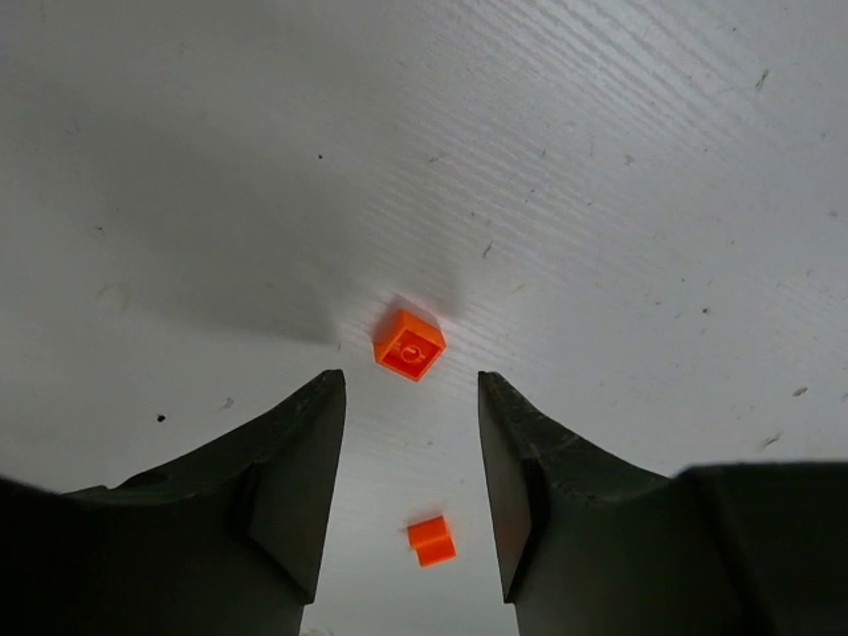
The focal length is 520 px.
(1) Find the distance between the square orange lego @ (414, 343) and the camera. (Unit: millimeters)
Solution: 156 millimeters
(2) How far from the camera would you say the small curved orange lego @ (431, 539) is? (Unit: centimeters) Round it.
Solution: 21 centimeters
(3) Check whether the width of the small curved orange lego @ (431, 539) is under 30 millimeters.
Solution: Yes
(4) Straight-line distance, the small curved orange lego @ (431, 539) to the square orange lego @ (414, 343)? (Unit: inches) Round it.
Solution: 4 inches
